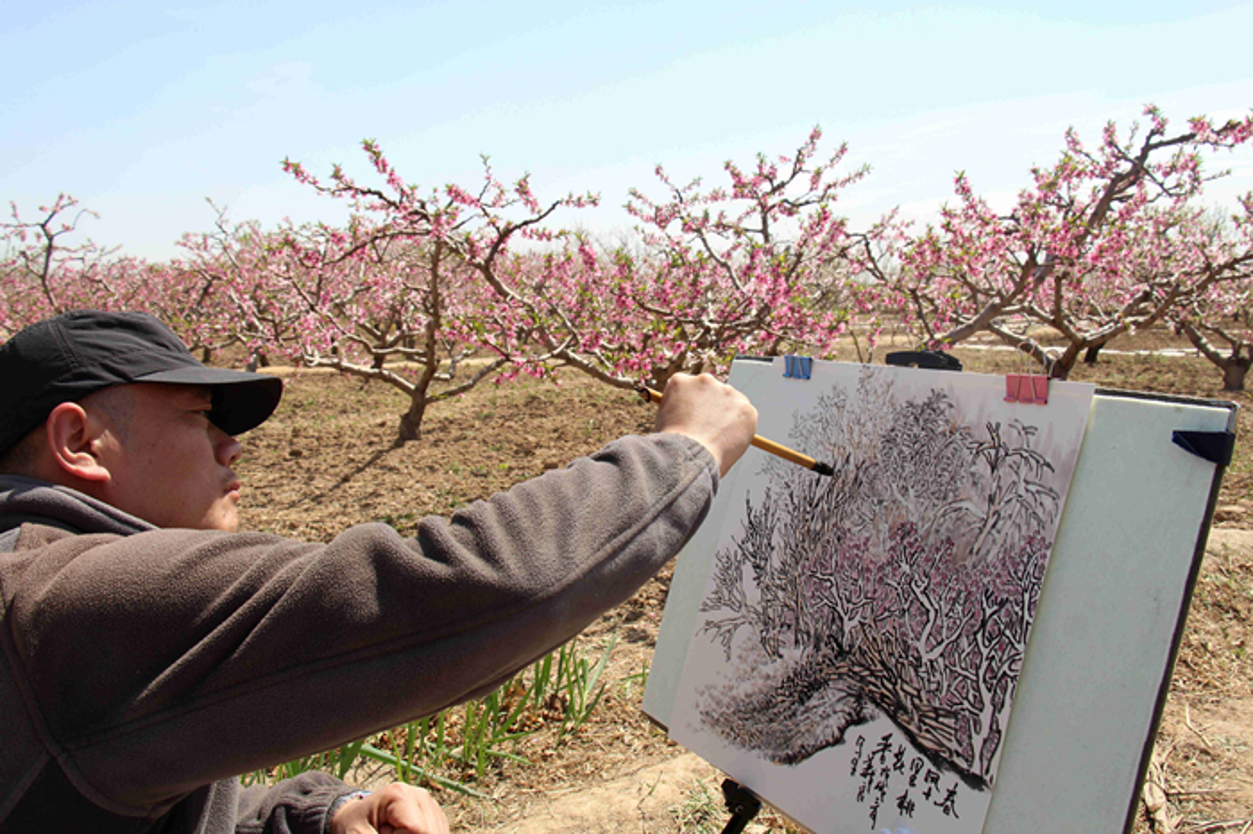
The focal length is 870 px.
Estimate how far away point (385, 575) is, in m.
0.50
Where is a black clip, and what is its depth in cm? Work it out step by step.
Location: (924, 360)
Endpoints: (883, 358), (960, 362)
Apparent size = sqrt((960 - 883)^2 + (362 - 358)^2) = 77 px
True size: about 8.4 cm
Distance = focal length * true size / apparent size = 870 * 8.4 / 77 = 94.9 cm
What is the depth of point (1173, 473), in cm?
72.3
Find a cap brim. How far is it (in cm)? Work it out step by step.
Location: (230, 394)
Endpoints: (138, 376), (276, 407)
Apparent size = sqrt((276 - 138)^2 + (407 - 376)^2) = 141 px
True size: about 11.9 cm
Distance = focal length * true size / apparent size = 870 * 11.9 / 141 = 73.4 cm
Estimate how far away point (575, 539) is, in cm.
52.2
